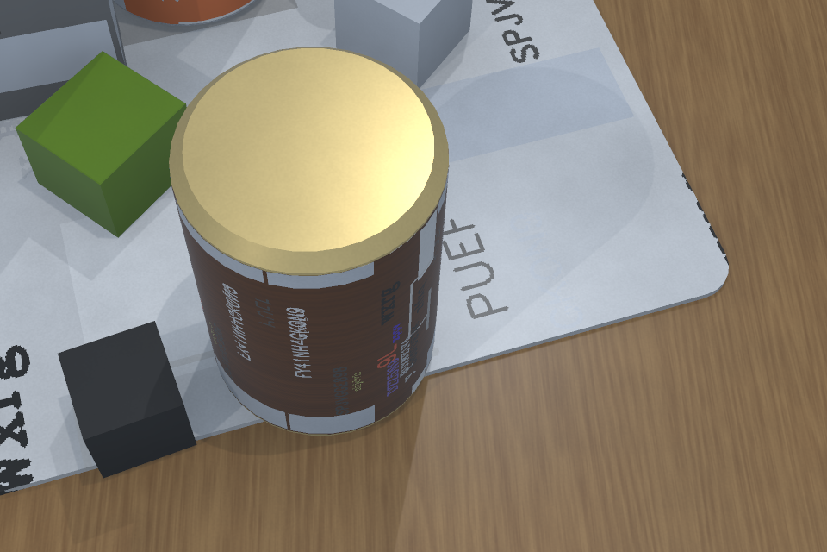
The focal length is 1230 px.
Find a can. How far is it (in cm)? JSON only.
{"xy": [314, 233], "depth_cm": 30.8}
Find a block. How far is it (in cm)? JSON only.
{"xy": [104, 142], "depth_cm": 41.5}
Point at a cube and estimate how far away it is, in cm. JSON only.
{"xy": [127, 399], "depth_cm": 37.0}
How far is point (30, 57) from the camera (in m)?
0.436
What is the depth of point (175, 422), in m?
0.377
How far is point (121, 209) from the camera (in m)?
0.427
